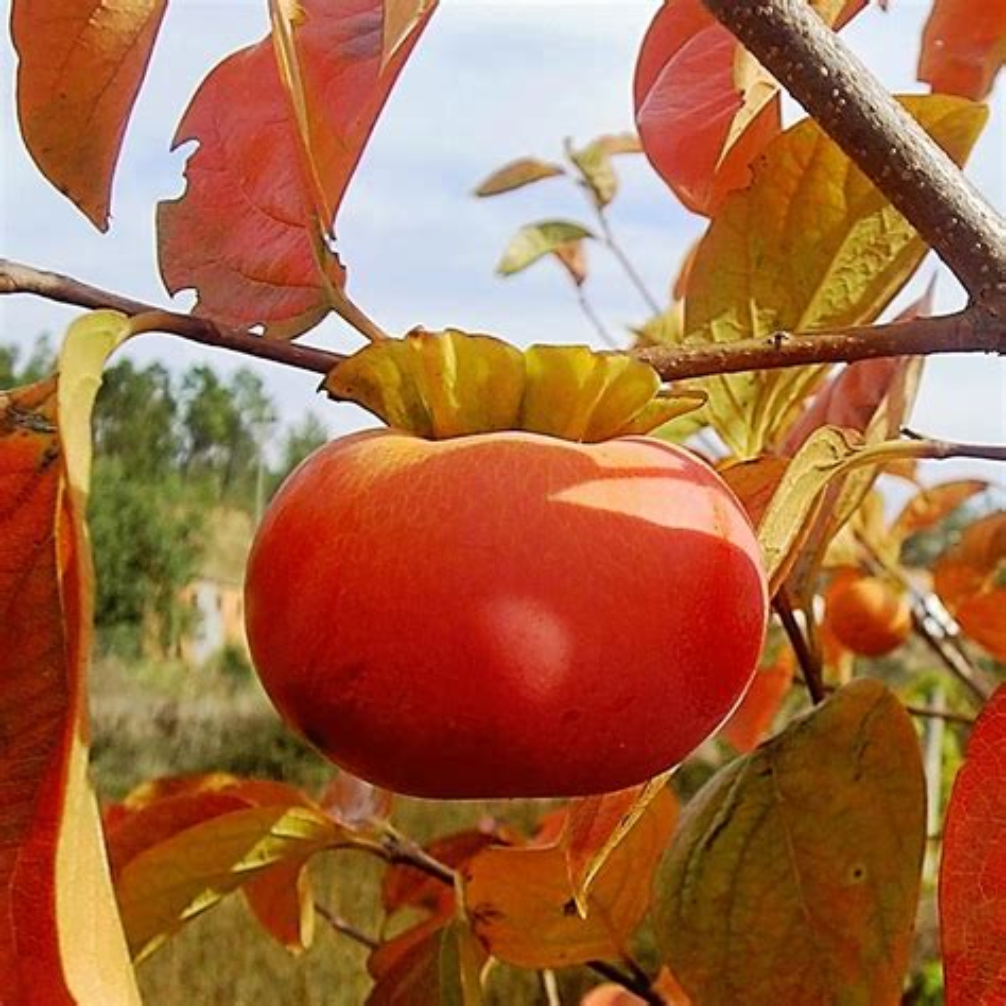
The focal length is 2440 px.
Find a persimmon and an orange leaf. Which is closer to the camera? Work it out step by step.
Persimmon: at (506, 610), depth ≈ 31.9 cm
Orange leaf: at (548, 905), depth ≈ 54.5 cm
Depths: 31.9 < 54.5
Answer: persimmon
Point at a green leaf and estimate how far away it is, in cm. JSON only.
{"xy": [805, 262], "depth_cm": 48.0}
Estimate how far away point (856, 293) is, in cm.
47.9
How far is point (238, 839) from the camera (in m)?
0.581
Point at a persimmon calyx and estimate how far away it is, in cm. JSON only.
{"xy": [506, 389], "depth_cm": 35.9}
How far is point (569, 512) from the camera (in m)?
0.326
